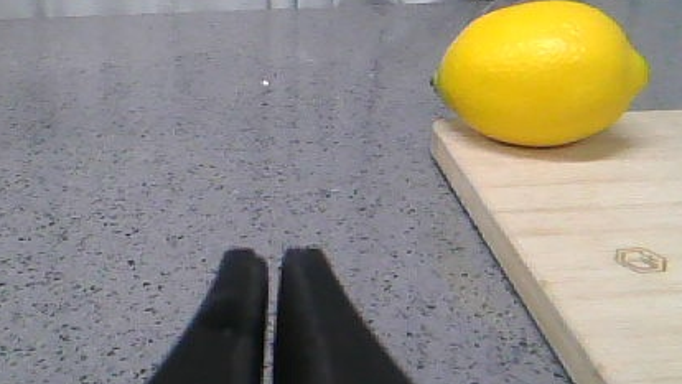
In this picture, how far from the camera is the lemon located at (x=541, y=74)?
34.5cm

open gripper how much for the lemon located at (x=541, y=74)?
7.5cm

